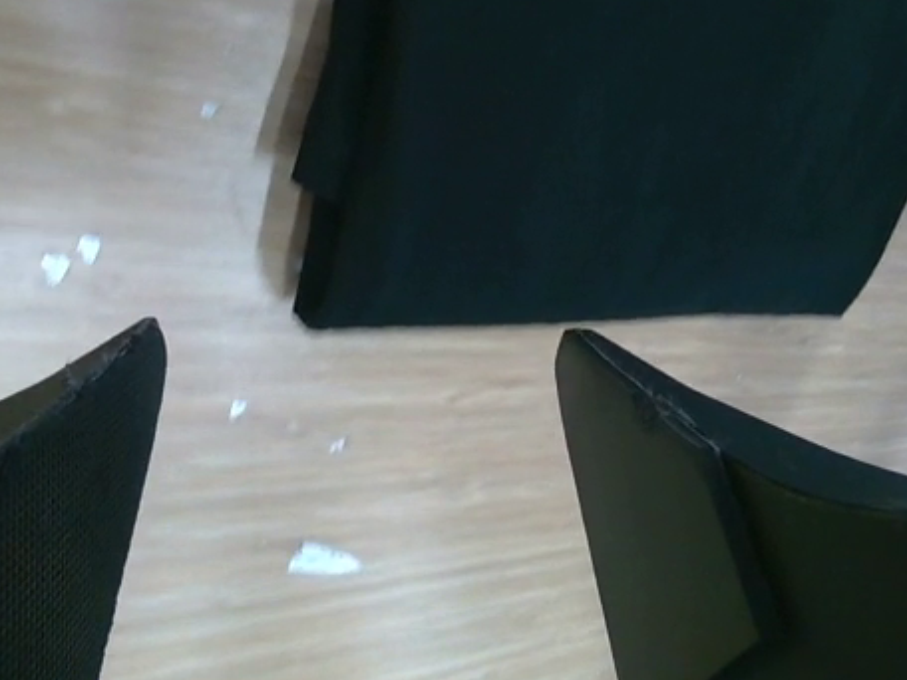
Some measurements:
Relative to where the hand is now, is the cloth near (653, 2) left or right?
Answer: right
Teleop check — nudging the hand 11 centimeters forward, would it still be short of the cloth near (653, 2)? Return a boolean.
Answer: true
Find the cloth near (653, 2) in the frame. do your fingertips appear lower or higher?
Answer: lower
